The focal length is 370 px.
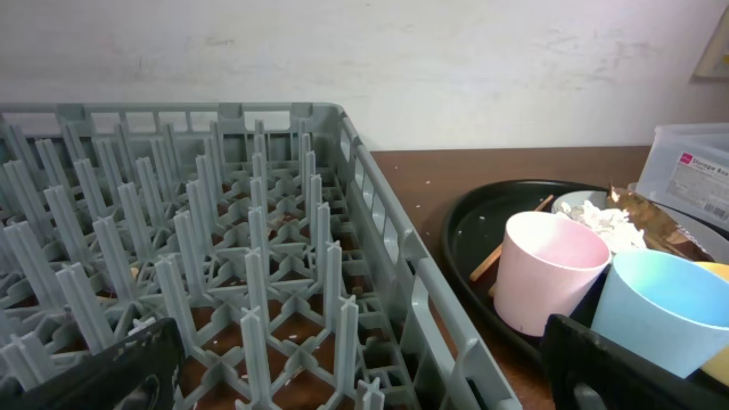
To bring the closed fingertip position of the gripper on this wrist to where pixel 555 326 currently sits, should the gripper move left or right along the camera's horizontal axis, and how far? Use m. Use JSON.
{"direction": "right", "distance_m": 0.048}

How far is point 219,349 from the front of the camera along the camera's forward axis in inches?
11.08

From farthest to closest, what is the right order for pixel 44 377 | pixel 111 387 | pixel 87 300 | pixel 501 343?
pixel 501 343 → pixel 87 300 → pixel 44 377 → pixel 111 387

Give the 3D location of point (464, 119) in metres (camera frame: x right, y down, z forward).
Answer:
(0.176, -0.156, 0.661)

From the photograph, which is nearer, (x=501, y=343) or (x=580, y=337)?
(x=580, y=337)

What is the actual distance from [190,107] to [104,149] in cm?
11.6

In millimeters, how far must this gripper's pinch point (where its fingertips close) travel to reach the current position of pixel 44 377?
192

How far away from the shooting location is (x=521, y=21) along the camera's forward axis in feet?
1.972

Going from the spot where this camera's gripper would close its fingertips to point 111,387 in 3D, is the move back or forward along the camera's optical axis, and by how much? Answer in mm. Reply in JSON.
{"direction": "back", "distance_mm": 26}

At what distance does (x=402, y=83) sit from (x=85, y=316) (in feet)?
1.705

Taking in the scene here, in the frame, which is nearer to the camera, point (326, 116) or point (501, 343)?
point (501, 343)

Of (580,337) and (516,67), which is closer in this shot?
(580,337)

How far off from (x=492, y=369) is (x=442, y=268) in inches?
8.60

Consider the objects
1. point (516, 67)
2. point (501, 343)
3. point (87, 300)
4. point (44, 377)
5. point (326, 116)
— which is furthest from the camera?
point (516, 67)

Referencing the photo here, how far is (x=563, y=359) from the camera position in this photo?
0.086 m

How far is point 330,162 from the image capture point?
52.3 centimetres

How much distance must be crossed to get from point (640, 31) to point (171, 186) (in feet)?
2.662

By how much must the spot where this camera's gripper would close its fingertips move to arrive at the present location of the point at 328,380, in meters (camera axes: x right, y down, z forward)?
(-0.025, 0.087, 0.159)

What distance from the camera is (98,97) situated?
52.0 centimetres

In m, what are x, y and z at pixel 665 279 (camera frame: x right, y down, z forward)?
(0.231, 0.056, 0.281)

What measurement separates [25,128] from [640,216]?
2.523 feet

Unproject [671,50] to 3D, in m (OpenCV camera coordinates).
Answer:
(0.576, -0.293, 0.689)

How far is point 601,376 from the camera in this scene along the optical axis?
0.073 metres

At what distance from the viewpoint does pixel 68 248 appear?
32.0 cm

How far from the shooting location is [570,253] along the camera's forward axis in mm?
311

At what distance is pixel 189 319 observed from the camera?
0.851ft

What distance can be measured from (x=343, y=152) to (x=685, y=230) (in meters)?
0.399
